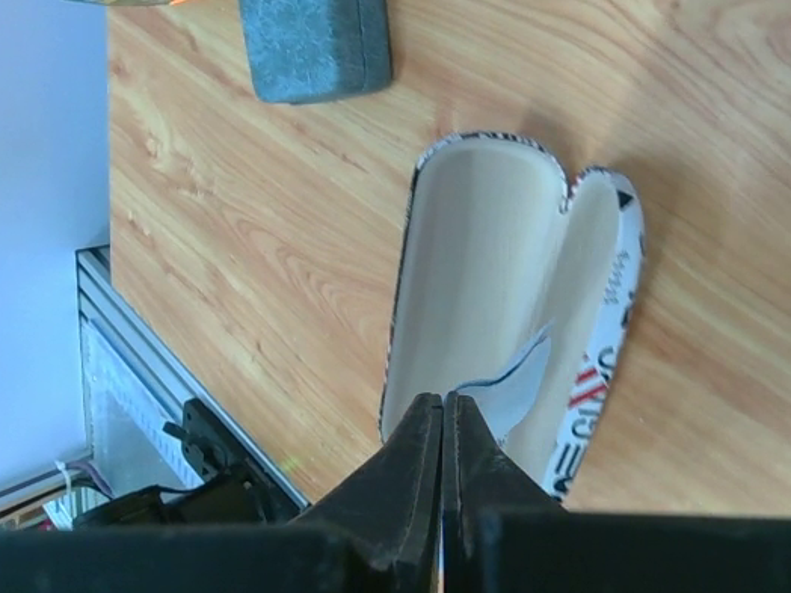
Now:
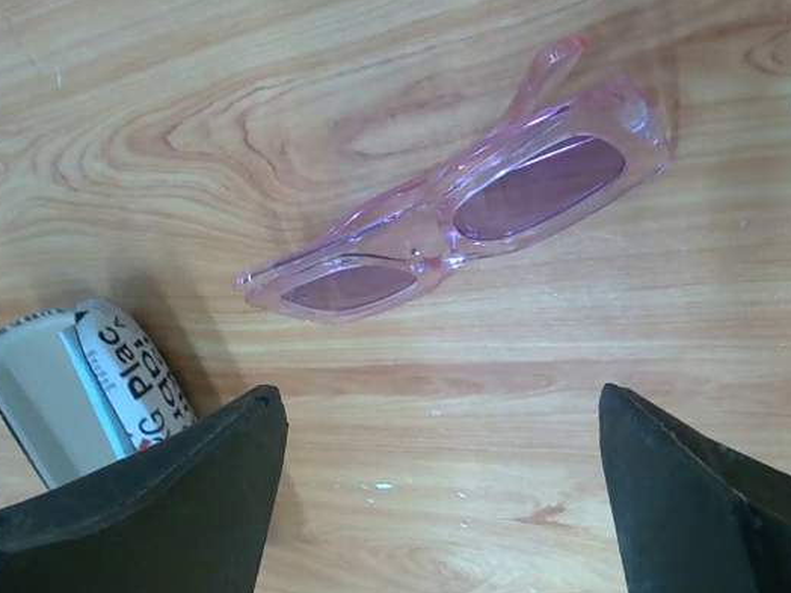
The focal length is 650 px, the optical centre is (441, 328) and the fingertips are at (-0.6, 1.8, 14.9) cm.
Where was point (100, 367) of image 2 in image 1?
[619, 275]
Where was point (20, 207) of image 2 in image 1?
out of view
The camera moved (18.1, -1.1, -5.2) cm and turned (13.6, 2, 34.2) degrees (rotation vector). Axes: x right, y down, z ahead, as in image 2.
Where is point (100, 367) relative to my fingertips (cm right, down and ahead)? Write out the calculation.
Same point in image 1: (619, 275)
Lens distortion: small
Corrected for the turn = (619, 275) rotated by (-13.6, -2, -34.2) degrees = (580, 337)
Disparity in x = 580 - 100 = 480 px
Pixels from centre = 580 - 441 = 139 px
Depth = (focal length * move right - pixels from centre * move ahead) / disparity = (650 * 18.1 - 139 * (-5.2)) / 480 = (11765 - (-722.8)) / 480 = 12487.8 / 480 = 26.0 cm
Right of the camera ~ -13.8 cm
Down from the camera ~ 1.6 cm
Offset = (right, down, depth) - fingertips = (-13.8, 1.6, 26.0) - (-0.6, 1.8, 14.9) = (-13.2, -0.2, 11.1) cm
Between the fingers? no
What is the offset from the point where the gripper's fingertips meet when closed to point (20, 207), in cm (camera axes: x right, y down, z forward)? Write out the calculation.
Same point in image 1: out of view, so can't triangulate
Depth ~ 31.1 cm
Right of the camera ~ -20.4 cm
Down from the camera ~ -5.9 cm
Offset = (right, down, depth) - fingertips = (-20.4, -5.9, 31.1) - (-0.6, 1.8, 14.9) = (-19.8, -7.7, 16.2) cm
Between the fingers? no
